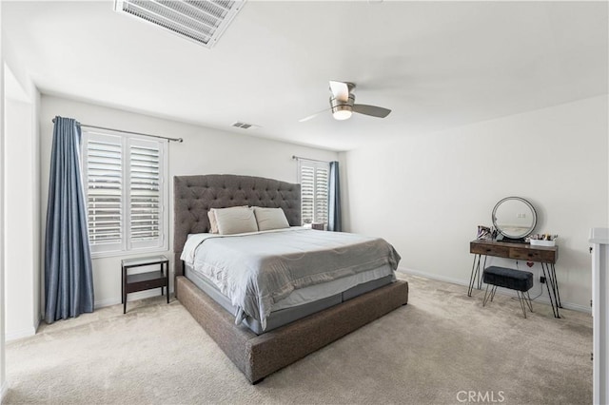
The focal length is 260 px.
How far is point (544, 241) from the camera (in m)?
3.193
